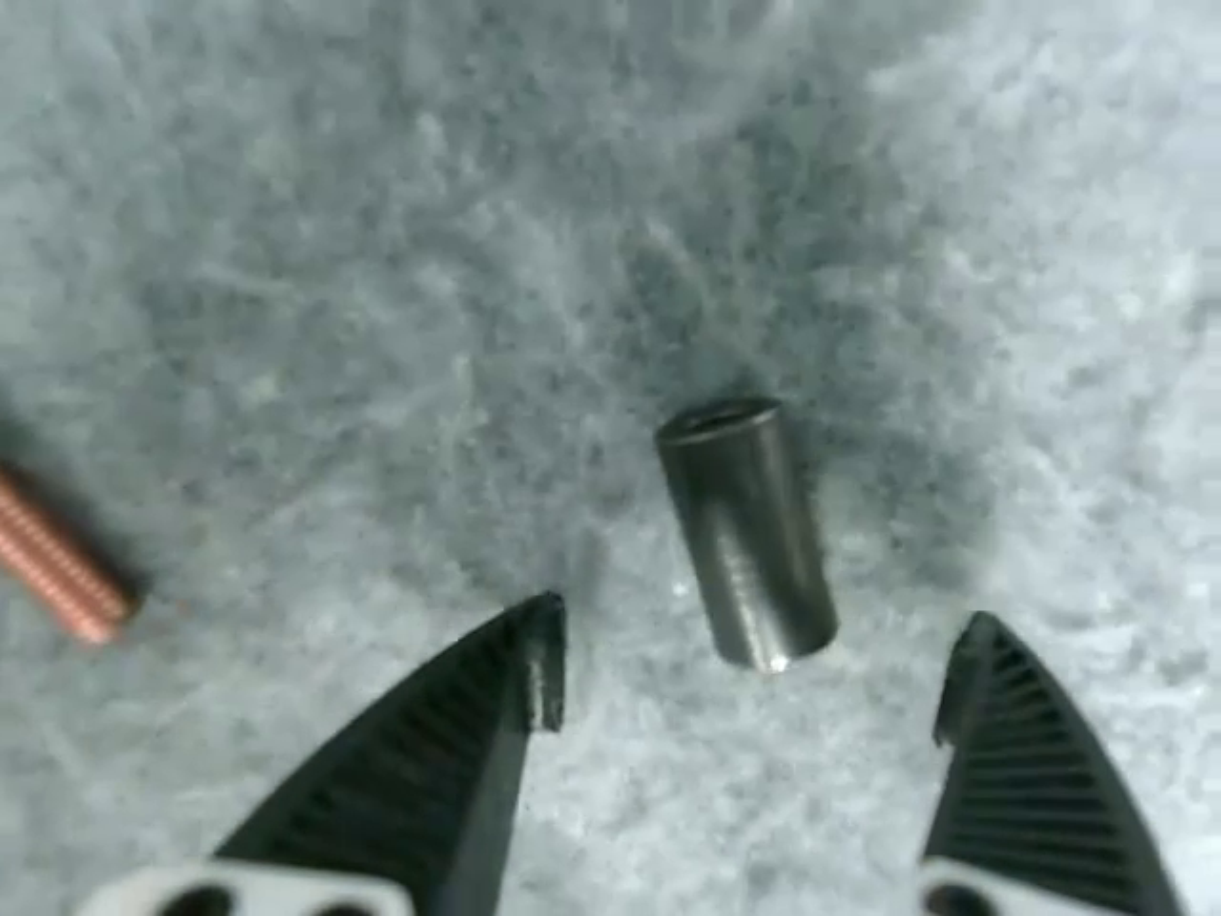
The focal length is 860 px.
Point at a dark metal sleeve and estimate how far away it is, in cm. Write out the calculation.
Location: (745, 533)
Opposite edges: (714, 399), (787, 662)
Size in the image = sqrt((787 - 714)^2 + (662 - 399)^2) = 273 px
Actual size ≈ 3.7 cm
Depth = focal length * actual size / size in the image = 860 * 3.7 / 273 = 11.7 cm
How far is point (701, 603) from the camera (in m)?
0.125
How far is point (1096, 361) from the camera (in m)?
0.124
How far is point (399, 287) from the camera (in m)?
0.113
